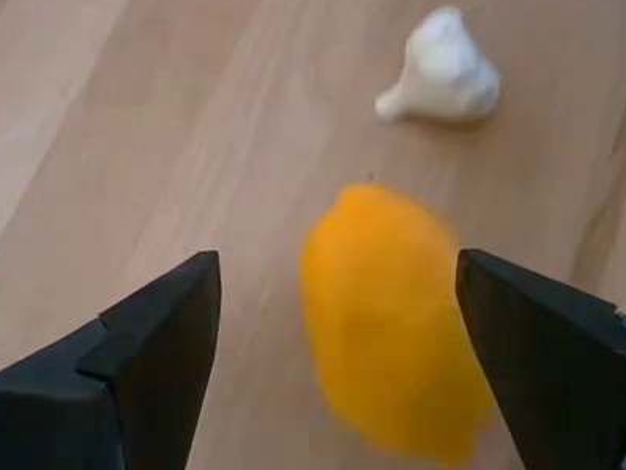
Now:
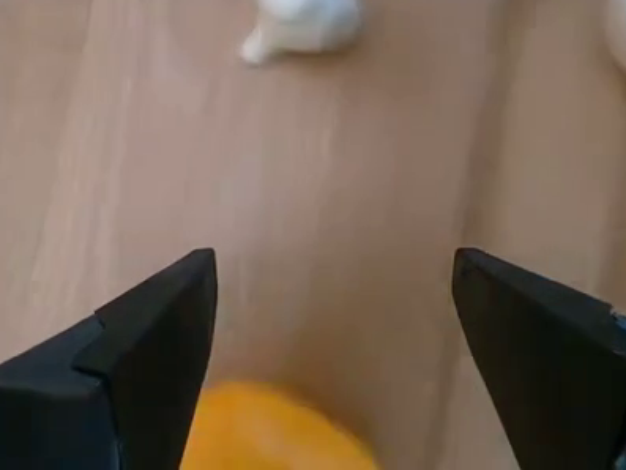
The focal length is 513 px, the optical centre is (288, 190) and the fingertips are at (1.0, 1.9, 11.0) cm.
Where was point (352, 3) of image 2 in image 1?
[495, 84]
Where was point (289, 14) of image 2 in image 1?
[443, 78]
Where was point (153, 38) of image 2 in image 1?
[294, 76]
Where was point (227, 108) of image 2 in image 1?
[349, 154]
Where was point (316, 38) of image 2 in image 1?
[460, 106]
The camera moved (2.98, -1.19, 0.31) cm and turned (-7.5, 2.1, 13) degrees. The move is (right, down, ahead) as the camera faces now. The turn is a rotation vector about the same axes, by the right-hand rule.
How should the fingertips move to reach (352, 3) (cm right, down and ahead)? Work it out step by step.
Same point in image 1: (495, 84)
Lens distortion: small
Corrected for the turn = (495, 84) rotated by (7.5, -2.1, -13) degrees = (444, -30)
Shift in x = 444 - 352 = 92 px
Pixels from centre = 444 - 288 = 156 px
Depth = (focal length × move right - pixels from centre × move ahead) / shift = (513 × 2.98 - 156 × 0.31) / 92 = (1528.74 - 48.36) / 92 = 1480.38 / 92 = 16.1 cm
Right of the camera = (x - centre x) × depth / focal length = (352 - 288) × 16.1 / 513 = 2.0 cm
Down from the camera = (y - centre y) × depth / focal length = (3 - 190) × 16.1 / 513 = -5.9 cm
Offset = (right, down, depth) - fingertips = (2.0, -5.9, 16.1) - (1.0, 1.9, 11.0) = (1.0, -7.8, 5.1) cm
If I closed now, would that point be between the fingertips? no
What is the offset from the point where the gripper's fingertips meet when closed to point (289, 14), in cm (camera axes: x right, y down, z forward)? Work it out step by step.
Same point in image 1: (443, 78)
Lens distortion: small
Corrected for the turn = (443, 78) rotated by (7.5, -2.1, -13) degrees = (391, -24)
Shift in x = 391 - 289 = 102 px
Pixels from centre = 391 - 288 = 103 px
Depth = (focal length × move right - pixels from centre × move ahead) / shift = (513 × 2.98 - 103 × 0.31) / 102 = (1528.74 - 31.93) / 102 = 1496.81 / 102 = 14.7 cm
Right of the camera = (x - centre x) × depth / focal length = (289 - 288) × 14.7 / 513 = 0.0 cm
Down from the camera = (y - centre y) × depth / focal length = (14 - 190) × 14.7 / 513 = -5.0 cm
Offset = (right, down, depth) - fingertips = (0.0, -5.0, 14.7) - (1.0, 1.9, 11.0) = (-1.0, -6.9, 3.7) cm
If I closed now, would that point be between the fingertips? no
